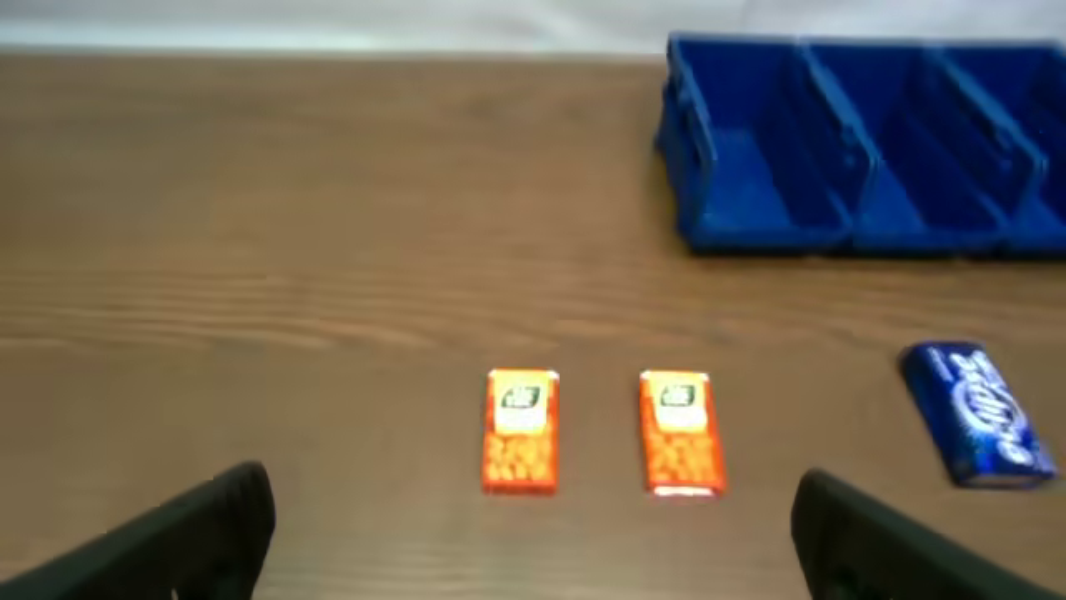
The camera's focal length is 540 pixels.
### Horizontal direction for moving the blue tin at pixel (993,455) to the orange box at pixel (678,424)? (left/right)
left

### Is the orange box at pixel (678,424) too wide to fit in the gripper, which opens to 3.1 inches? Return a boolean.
false

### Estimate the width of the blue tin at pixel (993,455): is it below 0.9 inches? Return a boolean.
false

